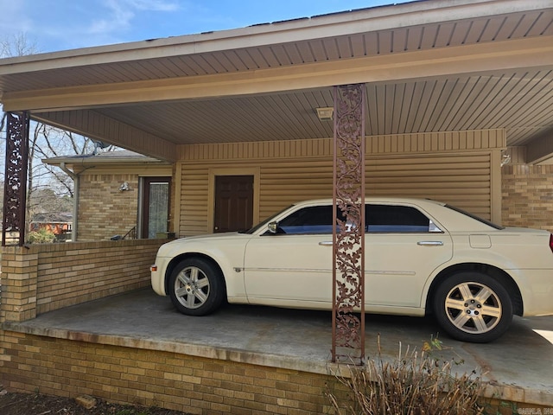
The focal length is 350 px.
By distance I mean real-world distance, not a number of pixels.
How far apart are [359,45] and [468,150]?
3947 mm

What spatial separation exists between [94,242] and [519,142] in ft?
25.9

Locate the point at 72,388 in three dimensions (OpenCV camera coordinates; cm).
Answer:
(-220, 195, 375)

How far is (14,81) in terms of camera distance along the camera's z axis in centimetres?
404

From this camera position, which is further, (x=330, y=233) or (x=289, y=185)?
(x=289, y=185)

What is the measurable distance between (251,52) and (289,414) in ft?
10.7

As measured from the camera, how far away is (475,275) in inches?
136

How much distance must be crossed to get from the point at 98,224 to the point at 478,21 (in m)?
9.16

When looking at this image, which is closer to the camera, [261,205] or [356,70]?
[356,70]

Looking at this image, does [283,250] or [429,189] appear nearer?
[283,250]

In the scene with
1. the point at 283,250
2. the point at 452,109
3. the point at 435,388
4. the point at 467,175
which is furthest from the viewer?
the point at 467,175

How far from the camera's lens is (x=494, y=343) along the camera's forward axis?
3471mm

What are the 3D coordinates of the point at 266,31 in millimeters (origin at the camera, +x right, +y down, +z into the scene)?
(-87, -1536, 3045)

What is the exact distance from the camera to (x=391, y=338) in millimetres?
3596

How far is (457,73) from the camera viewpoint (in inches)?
120

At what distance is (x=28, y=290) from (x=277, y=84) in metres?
3.79

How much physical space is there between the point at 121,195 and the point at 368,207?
22.5 ft

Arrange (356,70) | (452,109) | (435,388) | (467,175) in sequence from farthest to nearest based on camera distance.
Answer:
1. (467,175)
2. (452,109)
3. (356,70)
4. (435,388)

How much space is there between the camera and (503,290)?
132 inches

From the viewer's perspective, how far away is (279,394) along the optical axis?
10.1 feet

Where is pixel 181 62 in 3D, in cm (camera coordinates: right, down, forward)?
(-95, -145, 348)

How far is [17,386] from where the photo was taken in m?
3.97

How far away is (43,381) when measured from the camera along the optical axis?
3871 mm
